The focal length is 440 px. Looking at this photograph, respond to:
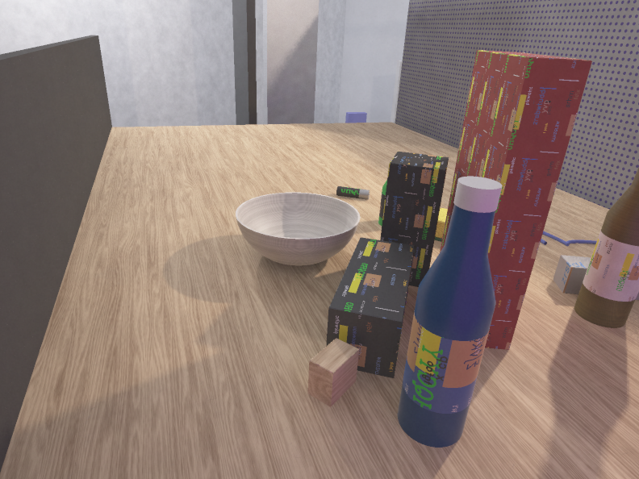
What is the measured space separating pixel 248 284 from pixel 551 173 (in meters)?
0.394

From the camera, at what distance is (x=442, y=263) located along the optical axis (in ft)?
1.094

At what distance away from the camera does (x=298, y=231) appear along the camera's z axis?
2.481 ft

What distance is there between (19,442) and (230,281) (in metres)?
0.302

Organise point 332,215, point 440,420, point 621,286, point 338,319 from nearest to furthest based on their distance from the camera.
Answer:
point 440,420 → point 338,319 → point 621,286 → point 332,215

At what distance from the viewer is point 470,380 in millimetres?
358

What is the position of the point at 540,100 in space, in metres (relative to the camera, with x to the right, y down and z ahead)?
(0.198, -0.124, 0.395)

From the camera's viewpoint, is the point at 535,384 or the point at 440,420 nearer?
the point at 440,420

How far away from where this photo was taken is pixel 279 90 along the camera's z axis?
2.372m

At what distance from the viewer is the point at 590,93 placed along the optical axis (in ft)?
3.313

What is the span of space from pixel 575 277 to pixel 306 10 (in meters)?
2.081

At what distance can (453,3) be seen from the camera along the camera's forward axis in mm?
1424

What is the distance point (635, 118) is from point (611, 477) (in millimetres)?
830

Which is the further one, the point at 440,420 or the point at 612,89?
the point at 612,89

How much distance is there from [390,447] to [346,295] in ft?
0.493

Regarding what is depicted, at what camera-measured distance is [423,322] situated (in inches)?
13.70

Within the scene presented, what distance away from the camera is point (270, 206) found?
75.1 centimetres

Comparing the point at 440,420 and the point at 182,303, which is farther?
the point at 182,303

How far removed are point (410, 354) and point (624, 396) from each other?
256 millimetres

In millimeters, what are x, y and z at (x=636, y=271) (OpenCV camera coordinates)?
(378, 38, 525)

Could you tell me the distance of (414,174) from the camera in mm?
567

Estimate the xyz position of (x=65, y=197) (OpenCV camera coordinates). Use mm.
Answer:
(-389, -63, 676)

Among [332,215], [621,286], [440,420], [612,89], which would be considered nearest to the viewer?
[440,420]
